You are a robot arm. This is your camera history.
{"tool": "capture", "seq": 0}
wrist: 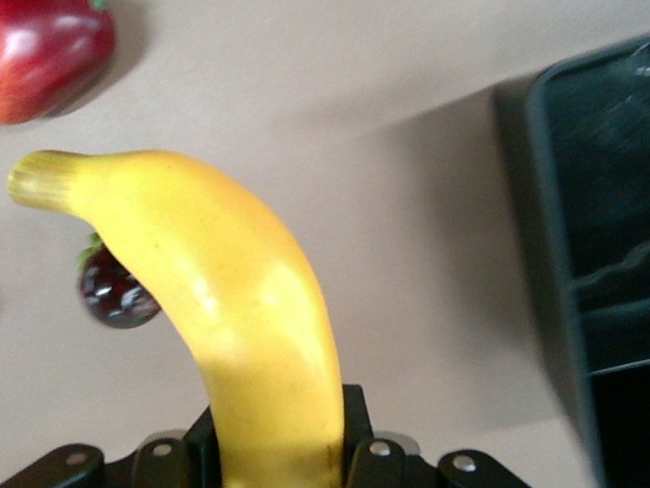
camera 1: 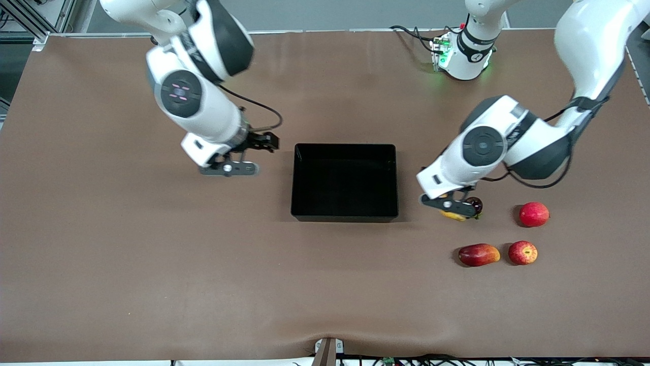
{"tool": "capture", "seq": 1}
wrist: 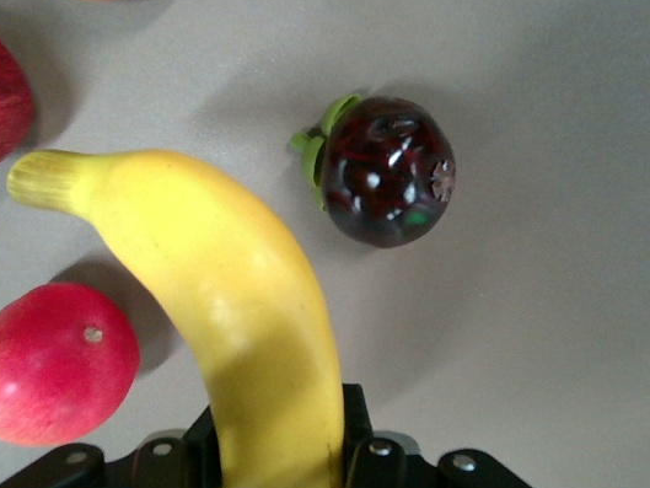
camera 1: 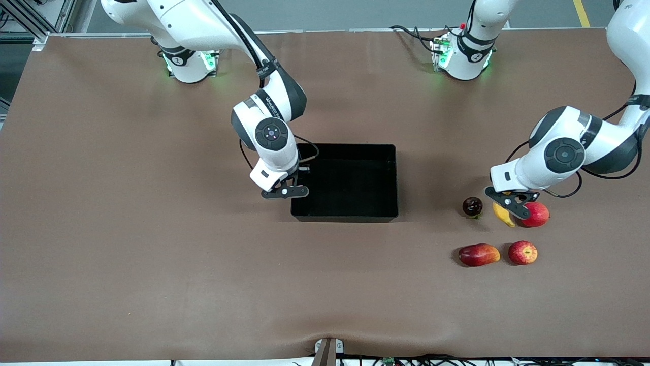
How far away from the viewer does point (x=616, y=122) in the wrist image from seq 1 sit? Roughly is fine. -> About 22 cm.
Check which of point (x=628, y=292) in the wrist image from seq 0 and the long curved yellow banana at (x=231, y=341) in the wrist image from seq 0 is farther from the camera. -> Point (x=628, y=292) in the wrist image from seq 0 is farther.
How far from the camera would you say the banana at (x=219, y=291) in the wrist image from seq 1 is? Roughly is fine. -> It's roughly 11 cm from the lens.
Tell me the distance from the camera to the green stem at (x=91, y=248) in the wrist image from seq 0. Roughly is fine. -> I'd estimate 31 cm.
